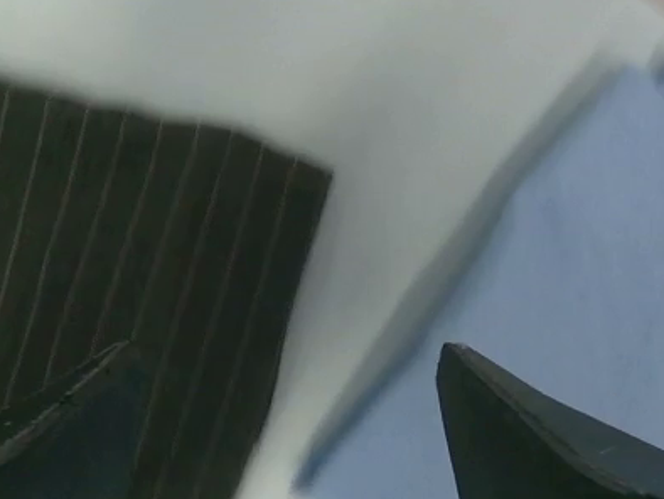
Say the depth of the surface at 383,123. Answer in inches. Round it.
10
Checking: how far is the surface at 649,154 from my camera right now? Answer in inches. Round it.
10
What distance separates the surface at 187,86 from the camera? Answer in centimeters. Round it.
23
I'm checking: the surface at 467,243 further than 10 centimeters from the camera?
yes
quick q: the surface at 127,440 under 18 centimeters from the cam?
yes
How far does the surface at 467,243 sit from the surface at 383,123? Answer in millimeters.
54
